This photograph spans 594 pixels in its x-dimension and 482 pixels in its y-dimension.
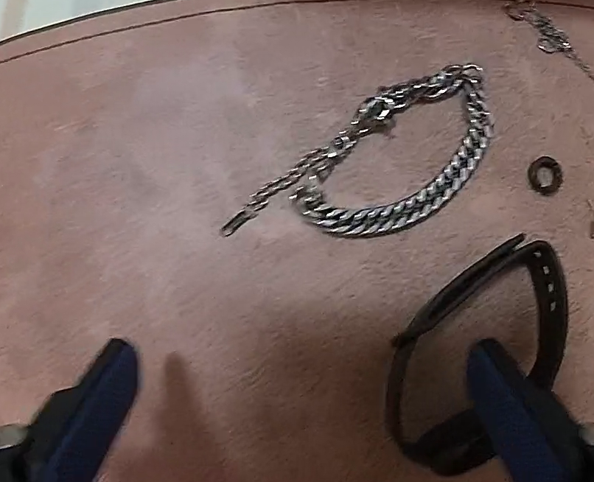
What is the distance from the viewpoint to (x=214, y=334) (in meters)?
0.142

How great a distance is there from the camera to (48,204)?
14.8 centimetres

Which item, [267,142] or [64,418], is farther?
[267,142]

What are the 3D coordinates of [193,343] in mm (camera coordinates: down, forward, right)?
(34, 142, -34)

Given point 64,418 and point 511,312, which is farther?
point 511,312

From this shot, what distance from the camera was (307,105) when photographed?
0.149 metres

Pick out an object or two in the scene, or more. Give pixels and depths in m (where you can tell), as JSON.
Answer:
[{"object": "silver curb chain", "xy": [394, 174]}, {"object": "pink suede mat", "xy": [63, 233], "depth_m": 0.147}, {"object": "black band", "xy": [542, 299]}]

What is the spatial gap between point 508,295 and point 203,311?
0.102 m

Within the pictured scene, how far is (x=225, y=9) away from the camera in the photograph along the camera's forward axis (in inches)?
6.06

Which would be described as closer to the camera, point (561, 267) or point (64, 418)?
point (64, 418)

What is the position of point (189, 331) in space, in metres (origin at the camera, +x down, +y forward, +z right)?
(0.030, 0.143, -0.035)

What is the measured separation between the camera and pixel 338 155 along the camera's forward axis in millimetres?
147

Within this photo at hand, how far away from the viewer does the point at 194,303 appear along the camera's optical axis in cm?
14.3

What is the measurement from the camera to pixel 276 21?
15.3 cm

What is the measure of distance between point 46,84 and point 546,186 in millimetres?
195

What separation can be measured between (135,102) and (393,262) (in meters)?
0.106

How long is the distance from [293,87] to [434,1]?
68 millimetres

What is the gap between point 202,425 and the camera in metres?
0.139
